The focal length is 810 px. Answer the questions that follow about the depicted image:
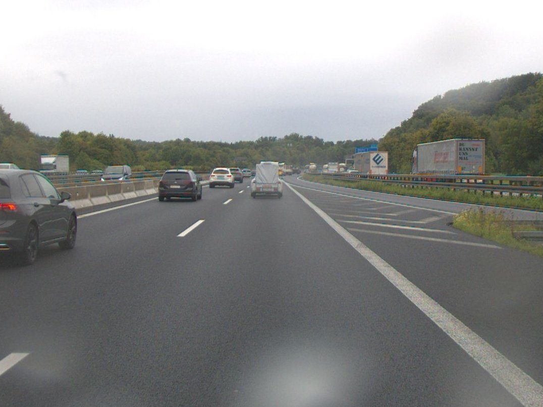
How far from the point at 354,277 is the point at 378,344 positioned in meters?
4.57

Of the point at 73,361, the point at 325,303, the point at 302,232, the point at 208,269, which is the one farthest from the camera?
the point at 302,232

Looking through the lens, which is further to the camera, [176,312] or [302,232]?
[302,232]

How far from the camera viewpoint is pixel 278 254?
1466 centimetres

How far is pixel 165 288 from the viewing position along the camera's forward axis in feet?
34.7

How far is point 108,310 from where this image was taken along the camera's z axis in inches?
350

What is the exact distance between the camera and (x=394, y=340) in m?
7.39

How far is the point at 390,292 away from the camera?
10.2 m

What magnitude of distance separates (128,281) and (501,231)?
11.0m

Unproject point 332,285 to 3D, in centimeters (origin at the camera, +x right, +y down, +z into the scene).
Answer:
(82, 104, 1094)

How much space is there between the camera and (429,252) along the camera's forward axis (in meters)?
15.3

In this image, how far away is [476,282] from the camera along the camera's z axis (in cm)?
1145

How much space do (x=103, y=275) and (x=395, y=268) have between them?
4.48 meters

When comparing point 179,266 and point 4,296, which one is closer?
point 4,296

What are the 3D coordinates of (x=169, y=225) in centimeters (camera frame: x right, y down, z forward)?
(-277, 57, 2232)

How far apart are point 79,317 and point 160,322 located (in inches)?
34.3

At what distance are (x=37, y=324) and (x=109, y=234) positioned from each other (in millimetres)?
11117

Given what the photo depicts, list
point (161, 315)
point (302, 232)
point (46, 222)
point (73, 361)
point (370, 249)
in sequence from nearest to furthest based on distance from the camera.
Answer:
1. point (73, 361)
2. point (161, 315)
3. point (46, 222)
4. point (370, 249)
5. point (302, 232)

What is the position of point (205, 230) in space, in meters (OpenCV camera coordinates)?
(-1.66, 0.65, 20.62)

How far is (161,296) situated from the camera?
32.5ft

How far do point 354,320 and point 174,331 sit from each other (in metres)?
1.89

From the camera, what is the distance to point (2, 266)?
11801mm

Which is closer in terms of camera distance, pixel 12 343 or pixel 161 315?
pixel 12 343
